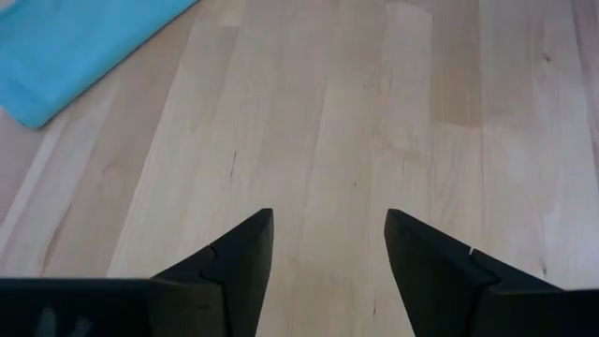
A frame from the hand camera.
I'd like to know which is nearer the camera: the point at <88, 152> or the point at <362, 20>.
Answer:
The point at <88, 152>.
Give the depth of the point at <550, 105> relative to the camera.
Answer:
27.8 centimeters.
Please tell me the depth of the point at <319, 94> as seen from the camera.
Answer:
28.0 centimeters.
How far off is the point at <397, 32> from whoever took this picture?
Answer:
30.3 centimeters.
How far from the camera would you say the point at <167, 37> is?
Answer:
29.9 centimeters.
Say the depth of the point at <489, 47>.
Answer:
29.8 centimeters.
